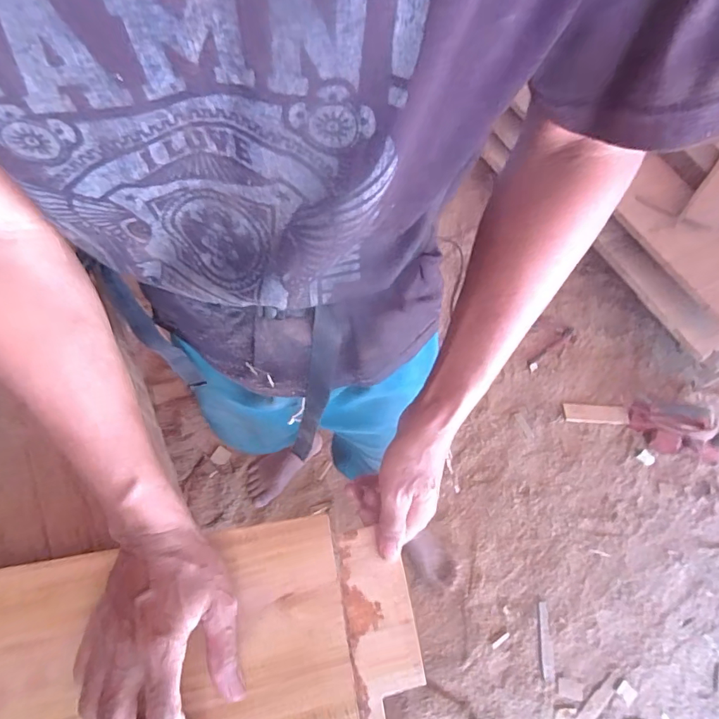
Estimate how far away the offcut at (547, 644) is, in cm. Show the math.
Edges: (539, 601), (550, 687)
Actual span: about 19.7 cm
Apparent span = sqrt((550 - 539)^2 + (687 - 601)^2) = 87 px
Focal length: about 460 px
Distance = focal length * actual span / apparent span = 460 * 19.7 / 87 = 104.2 cm
